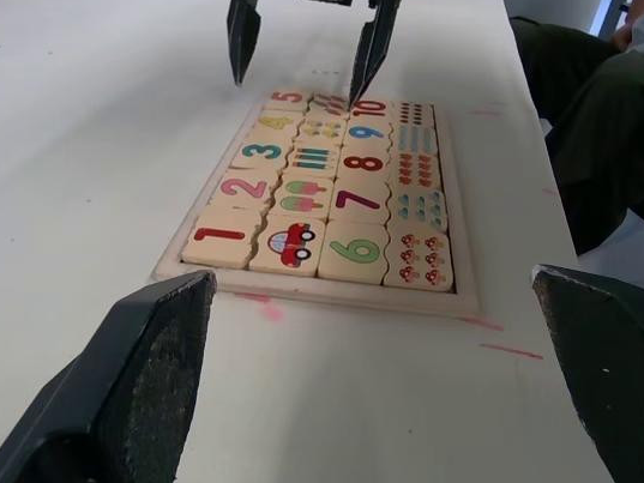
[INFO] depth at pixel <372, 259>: 8 in
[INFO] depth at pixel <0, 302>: 7 in
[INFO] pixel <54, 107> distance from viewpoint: 12 in
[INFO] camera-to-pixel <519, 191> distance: 10 in
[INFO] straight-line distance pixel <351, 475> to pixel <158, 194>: 6 in
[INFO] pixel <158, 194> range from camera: 9 in
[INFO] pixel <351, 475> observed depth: 5 in
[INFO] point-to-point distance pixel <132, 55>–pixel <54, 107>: 4 in
